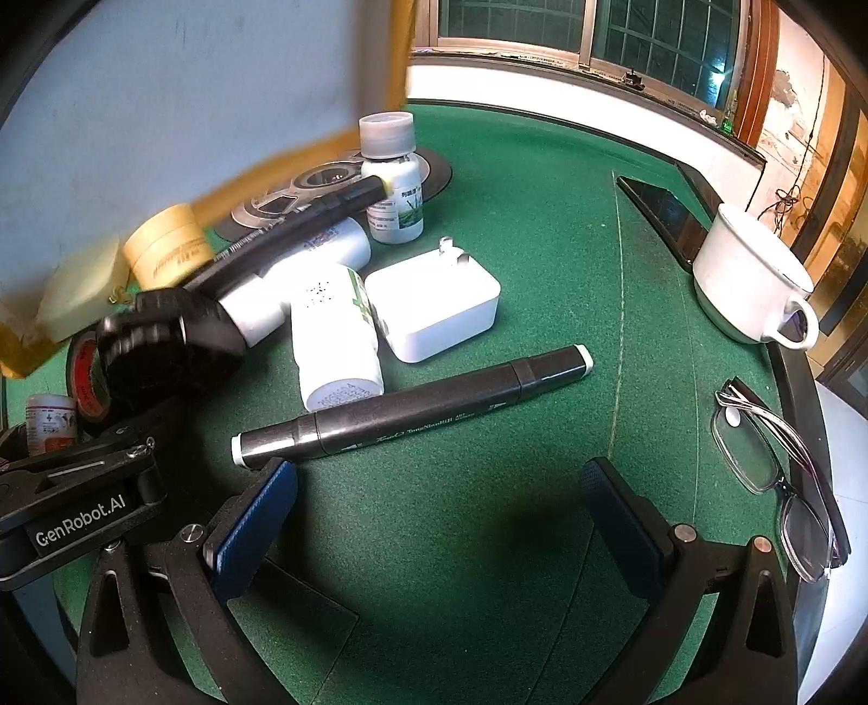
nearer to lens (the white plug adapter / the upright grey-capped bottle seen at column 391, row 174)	The white plug adapter
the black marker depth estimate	11 centimeters
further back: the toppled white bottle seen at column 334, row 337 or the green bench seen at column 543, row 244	The green bench
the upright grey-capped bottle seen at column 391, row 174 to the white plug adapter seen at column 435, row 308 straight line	9 centimeters
